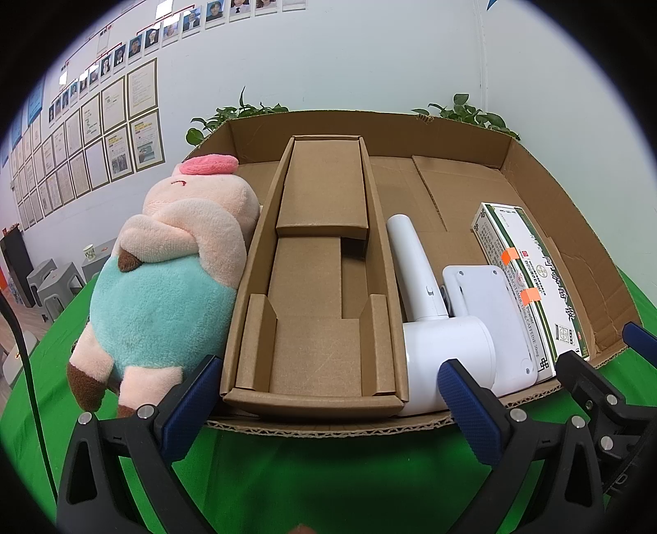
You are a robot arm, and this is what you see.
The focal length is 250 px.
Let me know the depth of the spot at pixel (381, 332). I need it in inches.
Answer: 4.7 inches
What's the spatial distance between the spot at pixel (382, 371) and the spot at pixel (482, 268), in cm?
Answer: 14.2 centimeters
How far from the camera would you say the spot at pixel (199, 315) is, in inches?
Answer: 4.1 inches
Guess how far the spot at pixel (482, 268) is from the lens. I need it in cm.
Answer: 18.6 centimeters
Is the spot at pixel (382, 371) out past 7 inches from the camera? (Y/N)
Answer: N
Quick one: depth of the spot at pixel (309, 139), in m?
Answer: 0.251 meters
